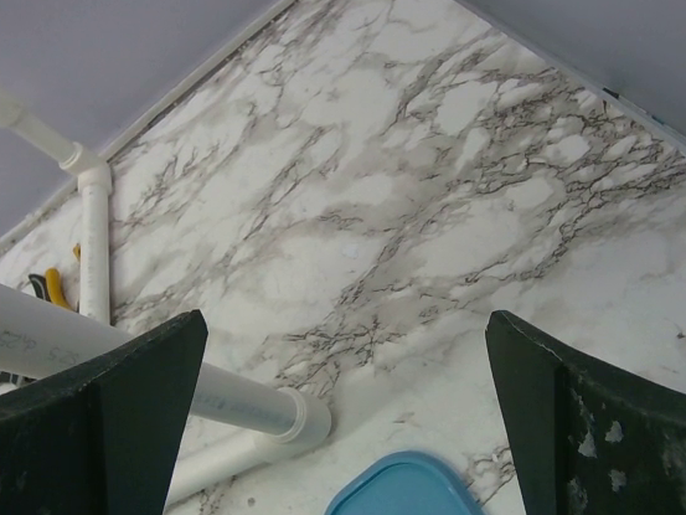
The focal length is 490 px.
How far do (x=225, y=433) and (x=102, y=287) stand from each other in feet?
0.668

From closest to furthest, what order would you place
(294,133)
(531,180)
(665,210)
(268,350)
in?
1. (665,210)
2. (531,180)
3. (268,350)
4. (294,133)

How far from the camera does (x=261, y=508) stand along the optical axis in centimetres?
33.1

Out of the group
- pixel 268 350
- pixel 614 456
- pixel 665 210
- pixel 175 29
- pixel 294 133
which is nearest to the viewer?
pixel 614 456

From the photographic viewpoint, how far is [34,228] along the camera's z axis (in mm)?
603

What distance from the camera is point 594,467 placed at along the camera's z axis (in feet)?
0.256

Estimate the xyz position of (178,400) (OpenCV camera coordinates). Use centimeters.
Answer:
(-4.4, 3.8, 13.1)

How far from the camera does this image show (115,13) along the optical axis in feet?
1.718

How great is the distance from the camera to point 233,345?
0.397 m

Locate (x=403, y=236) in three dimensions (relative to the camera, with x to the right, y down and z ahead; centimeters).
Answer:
(4.6, -1.6, 37.0)

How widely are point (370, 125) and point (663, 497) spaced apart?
1.311 feet

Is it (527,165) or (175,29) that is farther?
(175,29)

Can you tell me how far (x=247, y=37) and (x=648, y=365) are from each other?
530mm

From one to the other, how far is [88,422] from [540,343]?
0.094 metres

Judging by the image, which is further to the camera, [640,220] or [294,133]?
[294,133]

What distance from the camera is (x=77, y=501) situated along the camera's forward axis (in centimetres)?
8.6

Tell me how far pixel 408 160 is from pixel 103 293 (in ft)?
1.023

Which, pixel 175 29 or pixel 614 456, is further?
pixel 175 29

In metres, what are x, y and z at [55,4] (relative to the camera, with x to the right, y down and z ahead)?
(-0.289, -0.254, 0.495)

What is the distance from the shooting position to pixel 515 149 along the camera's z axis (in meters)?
0.359

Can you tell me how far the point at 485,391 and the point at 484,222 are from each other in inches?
4.67

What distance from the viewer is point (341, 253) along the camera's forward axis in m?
0.388

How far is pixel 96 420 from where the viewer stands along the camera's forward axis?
92 millimetres
